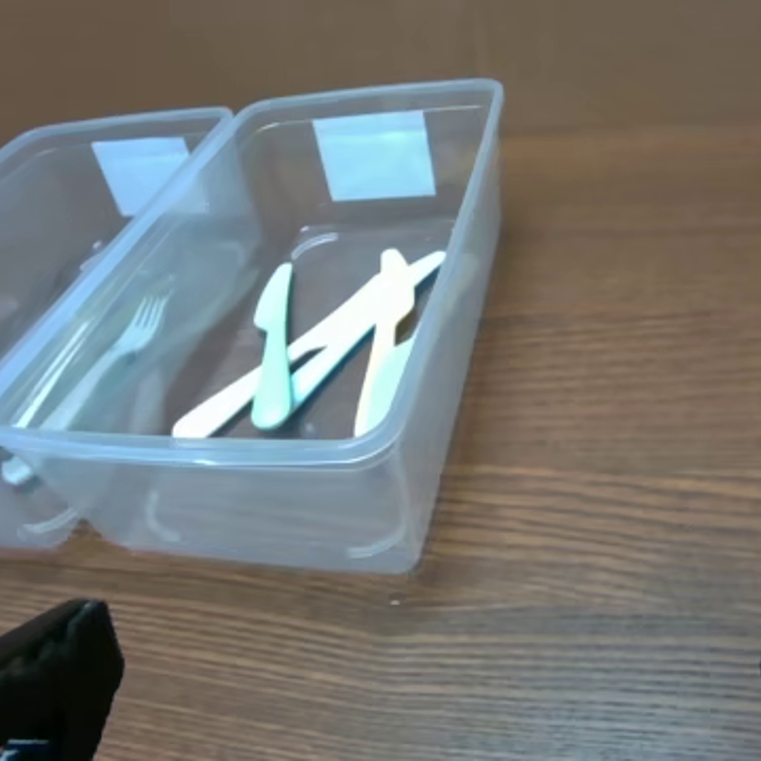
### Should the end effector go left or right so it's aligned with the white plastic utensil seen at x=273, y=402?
left

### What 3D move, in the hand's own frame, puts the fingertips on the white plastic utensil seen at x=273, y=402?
left: 0.089 m, down: 0.096 m, forward: 0.263 m

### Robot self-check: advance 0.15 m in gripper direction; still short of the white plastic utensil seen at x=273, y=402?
yes

